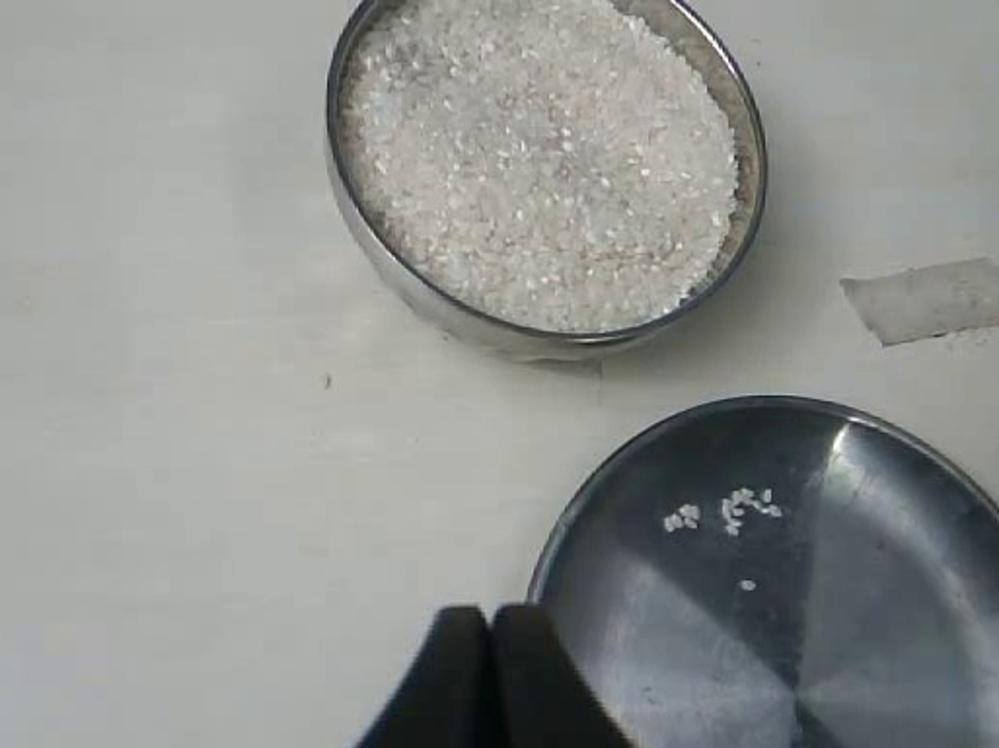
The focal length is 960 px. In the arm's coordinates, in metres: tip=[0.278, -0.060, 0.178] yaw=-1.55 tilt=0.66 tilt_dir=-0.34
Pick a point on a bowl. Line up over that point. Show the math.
Bowl: at (369, 205)
Where the gripper would land: (324, 674)
Gap right in the picture: about 0.001 m
Gap up in the picture: about 0.129 m
Picture right, in the arm's axes = (cos(yaw), sin(yaw)) = (cos(-1.55), sin(-1.55)) = (0.021, -1.000)
Picture up, in the arm's axes = (-sin(yaw), cos(yaw)) = (1.000, 0.021)
Move = gap right * picture right + gap up * picture up = 0.001 * (0.021, -1.000) + 0.129 * (1.000, 0.021) = (0.129, 0.002) m
Target = tip + move = (0.278, -0.060) + (0.129, 0.002) = (0.407, -0.058) m
Length of the move = sqrt(0.129^2 + 0.002^2) = 0.129 m
Already lined up (within 0.02 m)? 0.129 >= 0.02, so no
